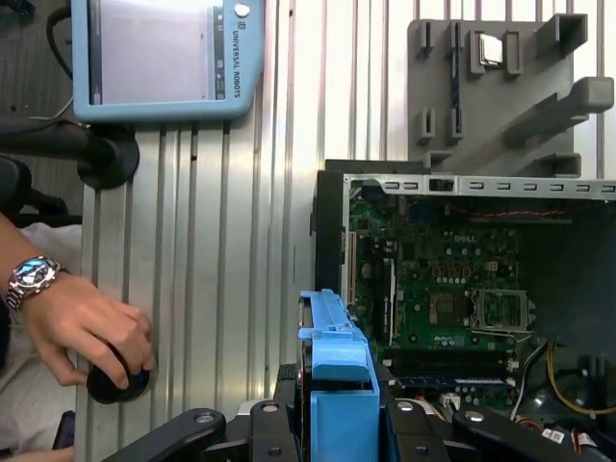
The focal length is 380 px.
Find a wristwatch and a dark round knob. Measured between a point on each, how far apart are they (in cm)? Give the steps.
Wristwatch: at (29, 278), depth ≈ 43.3 cm
Dark round knob: at (101, 387), depth ≈ 41.8 cm
Difference in the image plane ≈ 14.9 cm
Depth difference = 43.3 − 41.8 = 1.5 cm
Total distance = √(difference in the image plane² + depth difference²) = √(14.9² + 1.5²) = 15.0 cm
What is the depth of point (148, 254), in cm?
47.9
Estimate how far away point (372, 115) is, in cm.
48.5
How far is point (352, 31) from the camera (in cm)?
48.9
